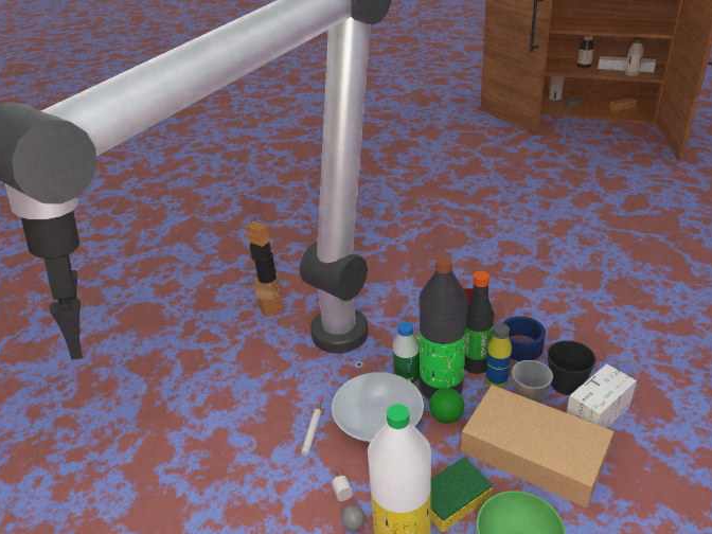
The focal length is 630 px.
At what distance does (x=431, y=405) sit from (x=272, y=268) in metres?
0.499

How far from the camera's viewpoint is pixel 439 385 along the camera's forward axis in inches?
48.20

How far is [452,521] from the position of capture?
1024mm

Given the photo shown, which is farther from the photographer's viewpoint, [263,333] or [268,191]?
[268,191]

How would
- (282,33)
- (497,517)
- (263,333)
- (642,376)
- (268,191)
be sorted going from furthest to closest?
(268,191)
(263,333)
(642,376)
(497,517)
(282,33)

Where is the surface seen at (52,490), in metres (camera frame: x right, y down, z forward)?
(-0.546, 0.401, 1.140)

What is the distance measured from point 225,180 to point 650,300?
1352 mm

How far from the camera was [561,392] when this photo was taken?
4.094 feet

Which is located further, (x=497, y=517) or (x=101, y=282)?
(x=101, y=282)

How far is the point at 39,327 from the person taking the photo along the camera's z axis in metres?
1.529

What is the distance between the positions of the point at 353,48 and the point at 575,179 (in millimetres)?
1118

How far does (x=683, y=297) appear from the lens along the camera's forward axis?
1.471 m

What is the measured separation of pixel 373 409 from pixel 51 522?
59.9cm

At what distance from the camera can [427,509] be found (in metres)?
0.913

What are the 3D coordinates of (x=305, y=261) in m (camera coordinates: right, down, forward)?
(-0.105, -0.012, 1.317)

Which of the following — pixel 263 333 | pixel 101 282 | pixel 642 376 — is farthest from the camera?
pixel 101 282

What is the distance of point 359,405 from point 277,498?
0.248 m

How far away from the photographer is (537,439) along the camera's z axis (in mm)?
1091

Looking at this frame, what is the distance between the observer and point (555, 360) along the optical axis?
1.276m

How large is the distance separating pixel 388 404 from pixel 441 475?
0.215 metres

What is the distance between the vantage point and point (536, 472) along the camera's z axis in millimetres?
1063

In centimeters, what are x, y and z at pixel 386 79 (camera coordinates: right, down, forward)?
(13.7, -84.7, 285.5)

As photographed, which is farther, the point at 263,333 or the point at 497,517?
the point at 263,333
